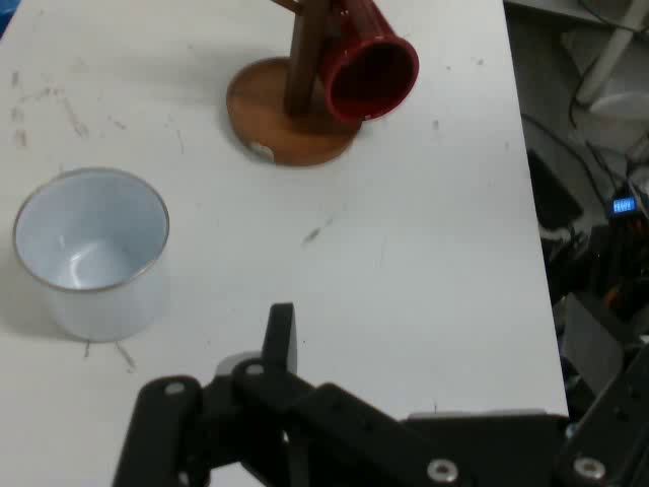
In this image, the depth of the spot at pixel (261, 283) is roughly 21.6 in.
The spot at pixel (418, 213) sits 24.6 in from the camera.
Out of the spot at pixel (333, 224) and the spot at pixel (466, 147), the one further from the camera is the spot at pixel (466, 147).
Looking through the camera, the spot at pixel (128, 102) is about 25.0 in away.
